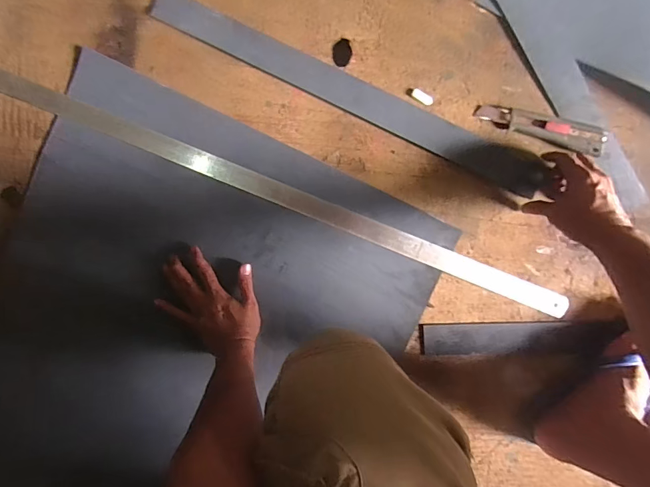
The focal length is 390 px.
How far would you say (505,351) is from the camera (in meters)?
0.62

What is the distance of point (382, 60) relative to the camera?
57.7 centimetres

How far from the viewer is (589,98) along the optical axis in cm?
58.9

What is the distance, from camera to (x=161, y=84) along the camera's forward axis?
560 mm

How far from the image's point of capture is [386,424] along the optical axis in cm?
29.3

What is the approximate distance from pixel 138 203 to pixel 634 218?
754 mm

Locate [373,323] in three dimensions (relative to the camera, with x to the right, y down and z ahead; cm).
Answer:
(7.3, 12.2, 59.9)

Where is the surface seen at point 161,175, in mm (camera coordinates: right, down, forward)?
(-259, -107, 594)

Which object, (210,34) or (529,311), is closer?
(210,34)

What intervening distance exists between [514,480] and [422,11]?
731 mm

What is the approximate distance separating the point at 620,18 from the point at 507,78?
0.20 meters

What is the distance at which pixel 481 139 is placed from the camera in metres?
0.59

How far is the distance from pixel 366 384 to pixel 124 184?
1.551ft

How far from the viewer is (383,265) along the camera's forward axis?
595mm

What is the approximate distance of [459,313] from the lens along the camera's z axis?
0.61m

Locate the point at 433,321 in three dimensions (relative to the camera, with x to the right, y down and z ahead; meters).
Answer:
(0.165, 0.121, 0.609)

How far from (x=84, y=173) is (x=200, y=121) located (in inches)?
7.42

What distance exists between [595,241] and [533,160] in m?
0.17

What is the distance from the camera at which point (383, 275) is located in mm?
596
